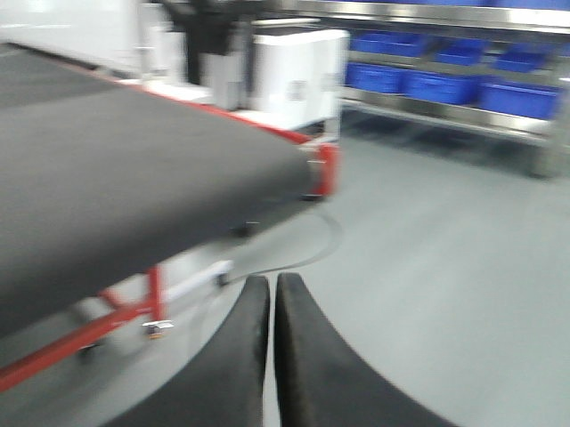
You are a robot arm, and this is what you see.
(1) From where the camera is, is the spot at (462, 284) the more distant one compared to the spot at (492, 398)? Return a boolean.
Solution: true
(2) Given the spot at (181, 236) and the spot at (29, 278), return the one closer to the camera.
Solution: spot at (29, 278)
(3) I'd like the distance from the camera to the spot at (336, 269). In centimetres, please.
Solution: 176.5
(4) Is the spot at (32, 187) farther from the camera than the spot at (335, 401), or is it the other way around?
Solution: spot at (32, 187)
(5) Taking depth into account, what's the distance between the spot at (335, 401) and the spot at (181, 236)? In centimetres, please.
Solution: 54.4
